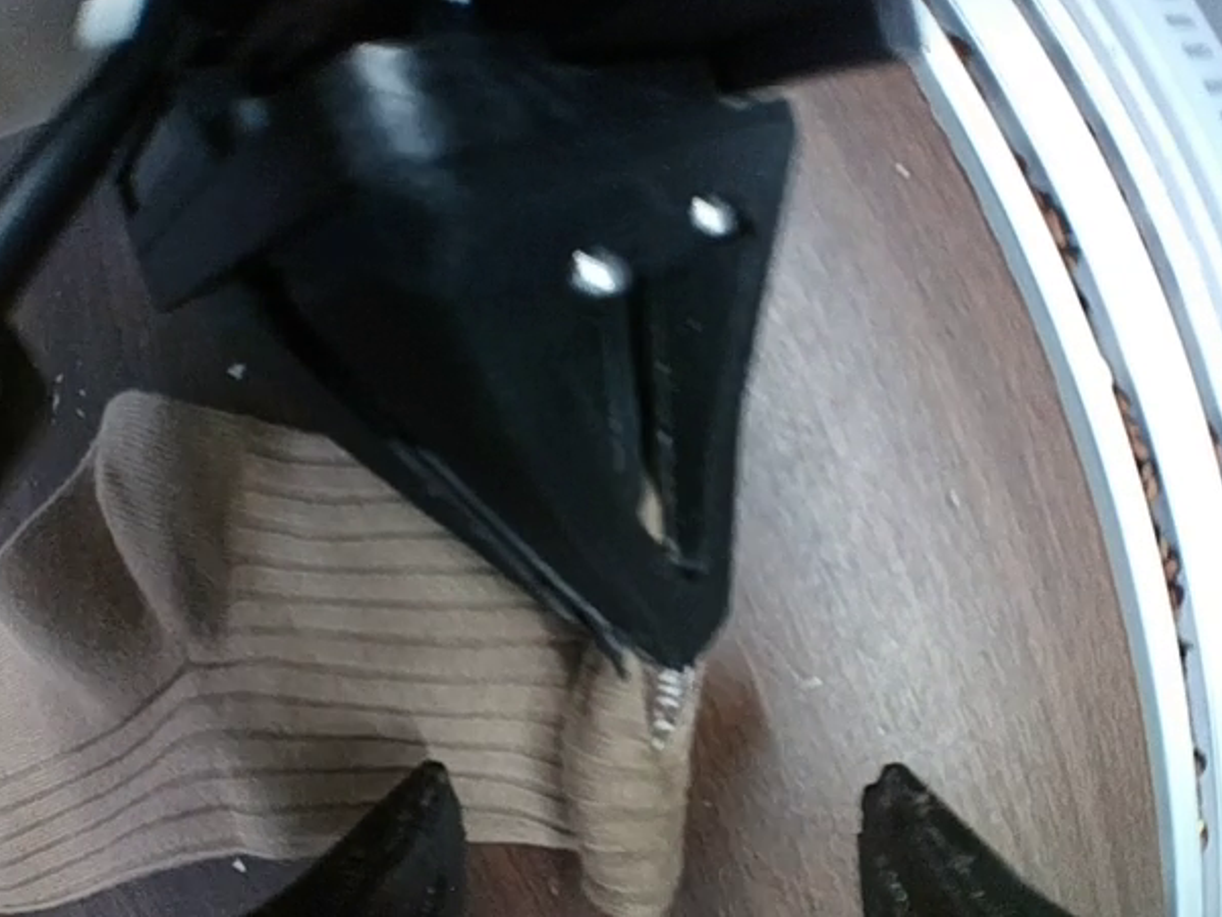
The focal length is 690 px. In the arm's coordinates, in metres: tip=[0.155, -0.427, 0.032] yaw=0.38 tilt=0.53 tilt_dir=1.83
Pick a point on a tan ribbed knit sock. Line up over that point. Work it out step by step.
Tan ribbed knit sock: at (237, 636)
Spot straight below the gripper: (660, 792)
Gap right in the picture ≈ -0.080 m
Gap up in the picture ≈ 0.018 m
Picture right, in the arm's axes = (cos(yaw), sin(yaw)) = (cos(0.38), sin(0.38)) = (0.929, 0.371)
Picture up, in the arm's axes = (-sin(yaw), cos(yaw)) = (-0.371, 0.929)
Move = gap right * picture right + gap up * picture up = -0.080 * (0.929, 0.371) + 0.018 * (-0.371, 0.929) = (-0.081, -0.013) m
New position = tip + move = (0.155, -0.427) + (-0.081, -0.013) = (0.074, -0.440) m
Length of the move = sqrt((-0.081)^2 + (-0.013)^2) = 0.082 m
Already lined up (within 0.02 m)? 0.082 >= 0.02, so no
